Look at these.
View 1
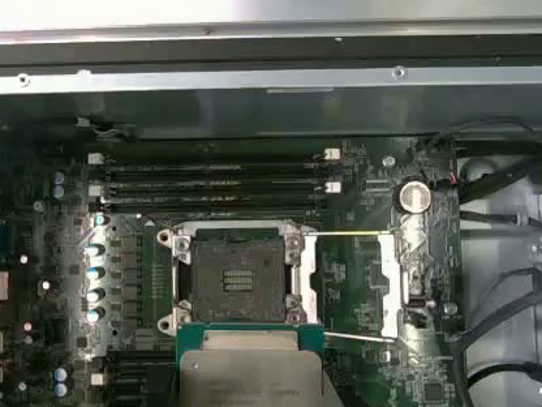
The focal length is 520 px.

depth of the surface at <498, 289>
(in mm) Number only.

358

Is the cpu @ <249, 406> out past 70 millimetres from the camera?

yes

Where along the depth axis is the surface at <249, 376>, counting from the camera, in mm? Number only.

156

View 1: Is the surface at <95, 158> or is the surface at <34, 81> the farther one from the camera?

surface at <95, 158>

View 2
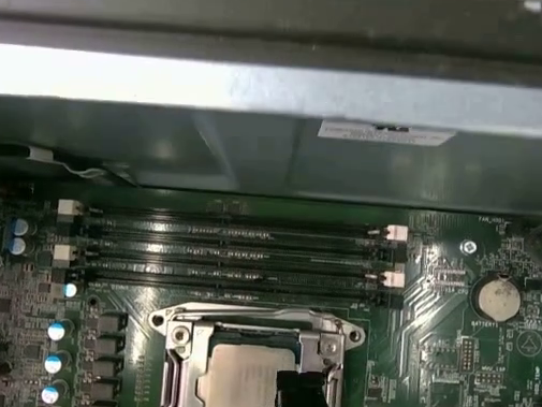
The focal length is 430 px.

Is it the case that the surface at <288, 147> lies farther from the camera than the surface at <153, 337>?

no

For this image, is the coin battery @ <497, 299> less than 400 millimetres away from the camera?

yes

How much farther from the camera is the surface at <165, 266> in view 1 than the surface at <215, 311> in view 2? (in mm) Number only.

130

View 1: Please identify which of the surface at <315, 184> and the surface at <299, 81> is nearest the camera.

surface at <299, 81>

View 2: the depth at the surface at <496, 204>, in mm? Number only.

182

